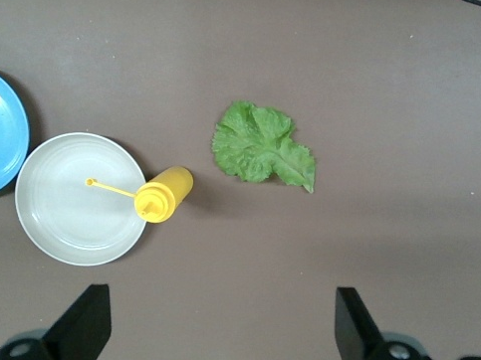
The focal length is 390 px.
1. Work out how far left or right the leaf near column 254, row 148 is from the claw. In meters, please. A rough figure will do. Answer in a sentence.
The TCP must translate sideways to align with the leaf near column 254, row 148, by 0.02 meters to the right.
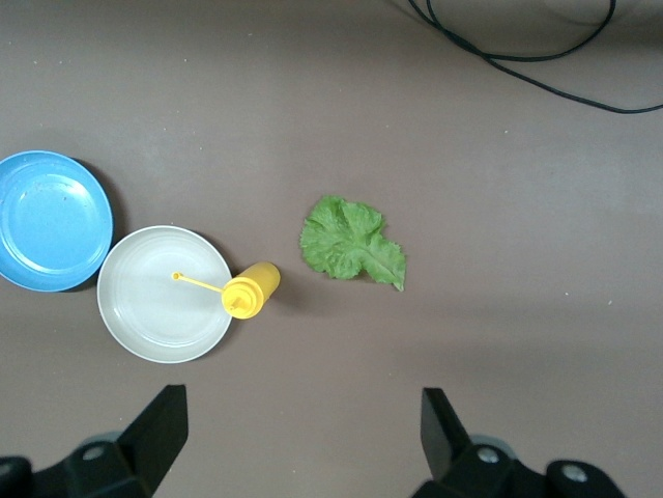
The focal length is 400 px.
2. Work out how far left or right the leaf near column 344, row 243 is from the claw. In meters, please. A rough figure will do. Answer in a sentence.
The TCP must translate sideways to align with the leaf near column 344, row 243, by 0.03 meters to the right.
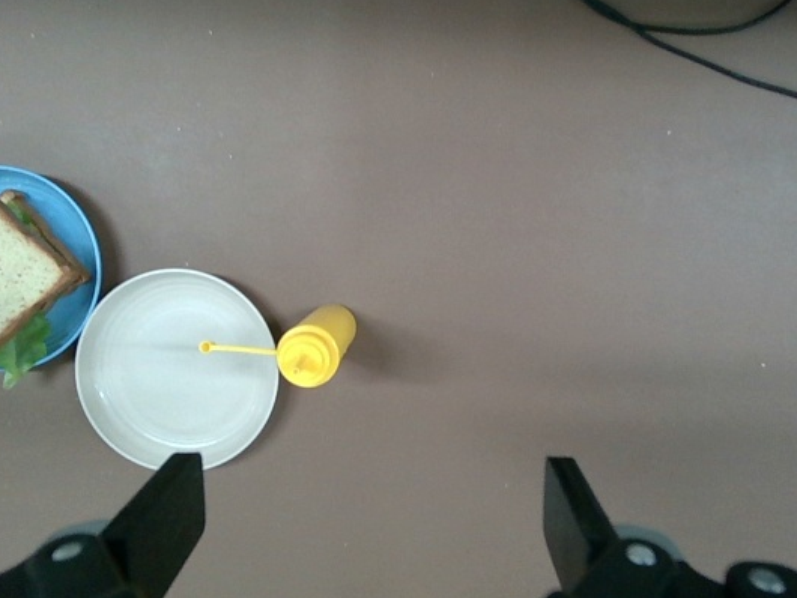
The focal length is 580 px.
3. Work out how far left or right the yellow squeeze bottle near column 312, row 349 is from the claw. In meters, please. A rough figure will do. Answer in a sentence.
The TCP must translate sideways to align with the yellow squeeze bottle near column 312, row 349, by 0.06 meters to the left.
